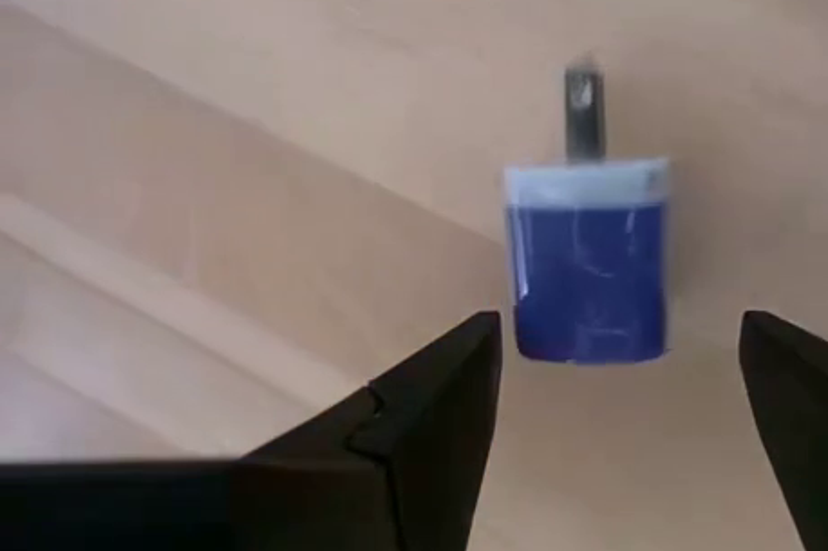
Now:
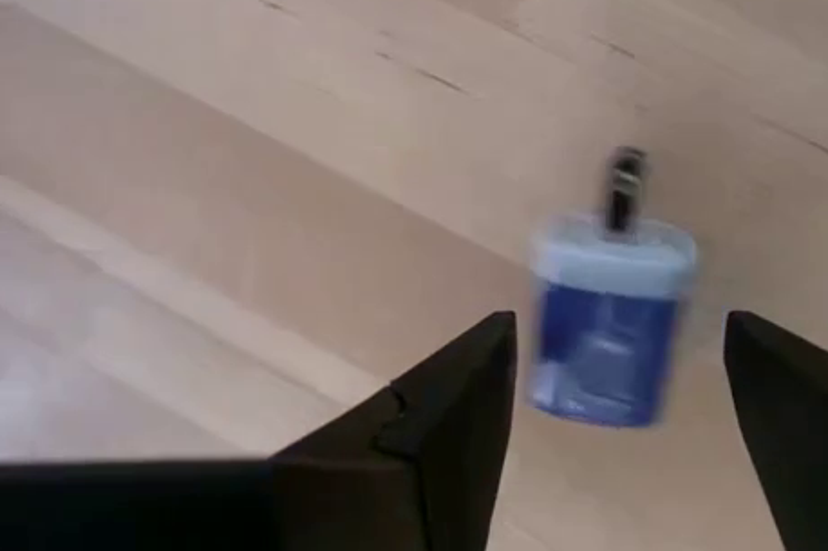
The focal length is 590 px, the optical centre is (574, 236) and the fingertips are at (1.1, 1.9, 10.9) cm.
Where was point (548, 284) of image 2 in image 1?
[519, 211]
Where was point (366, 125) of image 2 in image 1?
[316, 91]
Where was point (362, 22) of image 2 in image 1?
out of view
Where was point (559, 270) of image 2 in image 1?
[528, 192]
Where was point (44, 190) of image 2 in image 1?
out of view
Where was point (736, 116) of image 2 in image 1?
[701, 62]
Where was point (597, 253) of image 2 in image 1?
[566, 171]
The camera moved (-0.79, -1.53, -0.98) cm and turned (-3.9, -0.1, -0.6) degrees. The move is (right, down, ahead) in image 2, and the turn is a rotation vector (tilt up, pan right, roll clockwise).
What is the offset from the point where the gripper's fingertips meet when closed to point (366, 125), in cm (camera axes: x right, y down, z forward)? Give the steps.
In image 1: (316, 91)
Lens distortion: small
Corrected for the turn = (316, 91) rotated by (3.9, 0.1, 0.6) degrees = (314, 45)
Parallax in y = 45 - 125 = -80 px
Pixels from centre = 45 - 236 = -191 px
Depth = (focal length × move down - pixels from centre × move ahead) / parallax = (590 × (-1.53) - (-191) × (-0.98)) / (-80) = (-902.7 - 187.18) / (-80) = -1089.88 / (-80) = 13.6 cm
Right of the camera = (x - centre x) × depth / focal length = (366 - 574) × 13.6 / 590 = -4.8 cm
Down from the camera = (y - centre y) × depth / focal length = (125 - 236) × 13.6 / 590 = -2.6 cm
From the fingertips = (right, down, depth) - fingertips = (-4.8, -2.6, 13.6) - (1.1, 1.9, 10.9) = (-5.9, -4.5, 2.7) cm
Would closing now pinch that exact spot? no
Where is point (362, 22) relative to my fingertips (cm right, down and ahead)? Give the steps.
In image 1: out of view, so can't triangulate
Depth by eye ≈ 13.0 cm
Right of the camera = (x - centre x) × depth / focal length = (362 - 574) × 13.0 / 590 = -4.7 cm
Down from the camera = (y - centre y) × depth / focal length = (22 - 236) × 13.0 / 590 = -4.7 cm
From the fingertips = (right, down, depth) - fingertips = (-4.7, -4.7, 13.0) - (1.1, 1.9, 10.9) = (-5.8, -6.6, 2.1) cm
Would closing now pinch that exact spot? no
